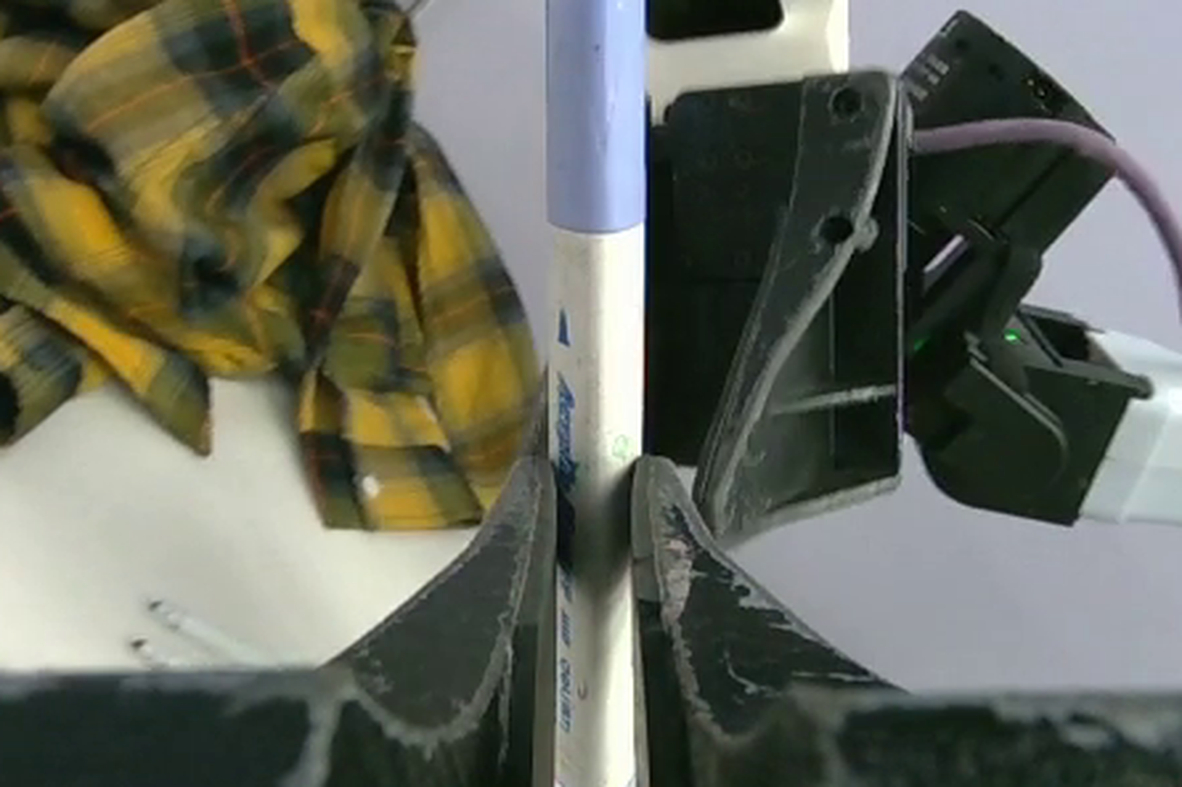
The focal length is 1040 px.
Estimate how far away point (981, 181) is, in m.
0.311
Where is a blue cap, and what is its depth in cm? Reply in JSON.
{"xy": [592, 19], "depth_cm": 11.6}
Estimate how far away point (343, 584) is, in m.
0.506
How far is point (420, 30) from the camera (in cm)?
94.1
